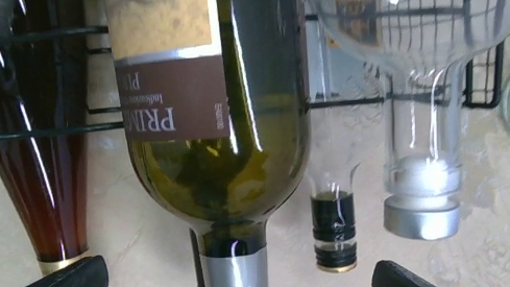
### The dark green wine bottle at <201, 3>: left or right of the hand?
Left

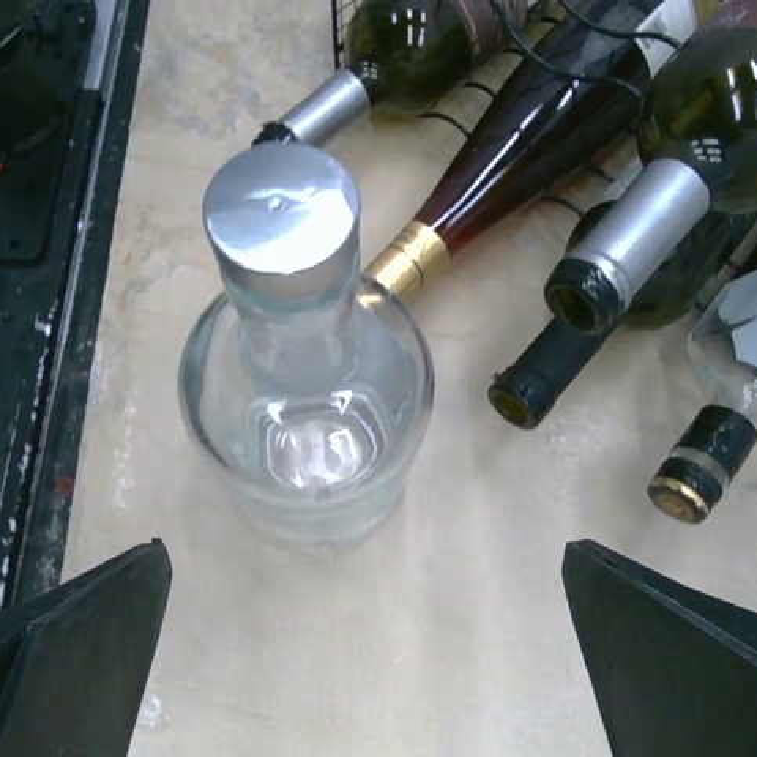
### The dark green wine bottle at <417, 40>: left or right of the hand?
Right

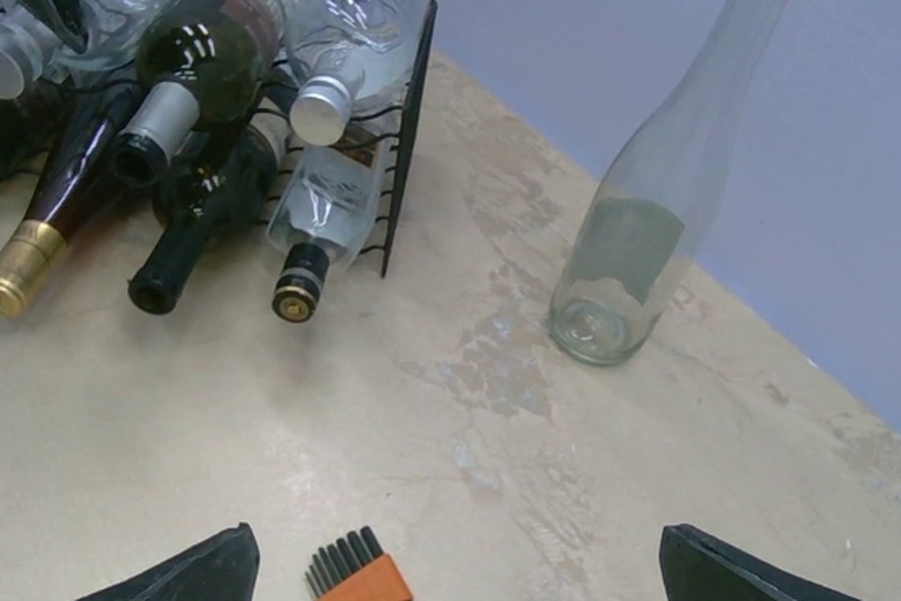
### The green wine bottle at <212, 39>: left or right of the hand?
Left

